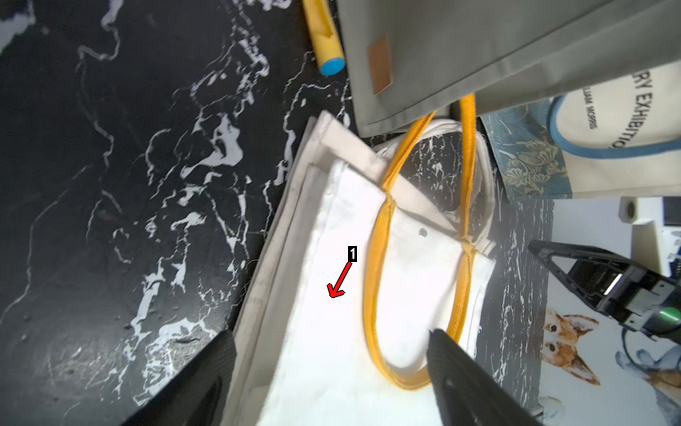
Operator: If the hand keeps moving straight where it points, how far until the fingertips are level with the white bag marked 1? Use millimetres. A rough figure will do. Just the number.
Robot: 97
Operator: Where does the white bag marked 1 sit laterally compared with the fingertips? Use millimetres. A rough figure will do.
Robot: left 1
